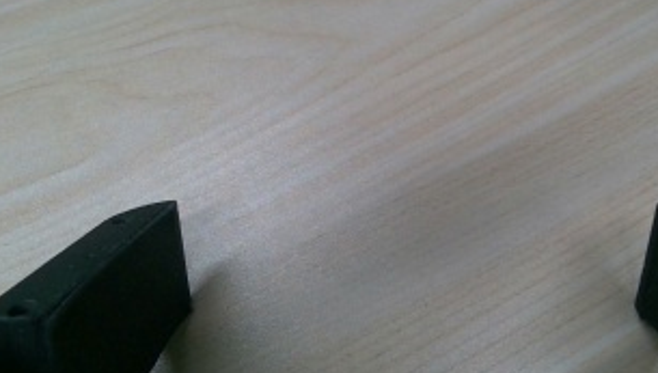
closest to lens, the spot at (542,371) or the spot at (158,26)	spot at (542,371)
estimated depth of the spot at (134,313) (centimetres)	8.7
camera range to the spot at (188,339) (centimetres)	13.9
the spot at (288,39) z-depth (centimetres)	18.1
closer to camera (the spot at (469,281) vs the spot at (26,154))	spot at (469,281)
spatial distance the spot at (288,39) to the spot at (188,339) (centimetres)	11.2
